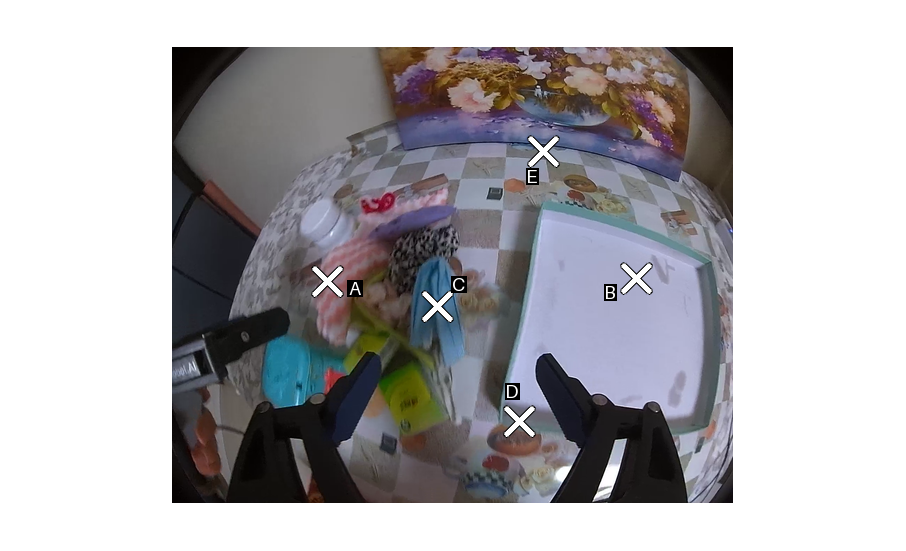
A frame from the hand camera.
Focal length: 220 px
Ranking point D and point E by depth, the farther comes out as point E.
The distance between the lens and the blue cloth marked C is 17.2 centimetres.
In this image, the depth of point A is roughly 18.3 centimetres.
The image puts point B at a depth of 18.9 centimetres.
